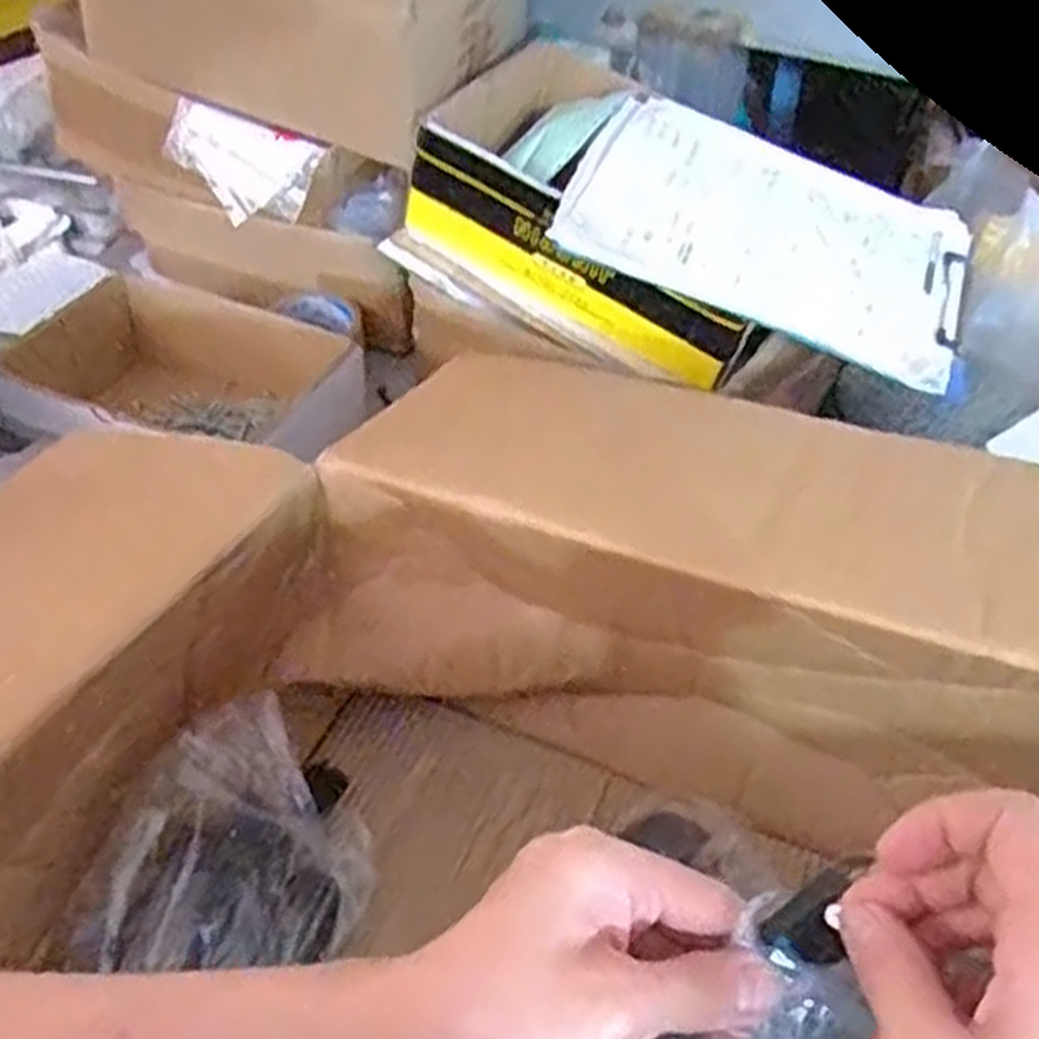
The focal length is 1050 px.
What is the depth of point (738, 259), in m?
0.80
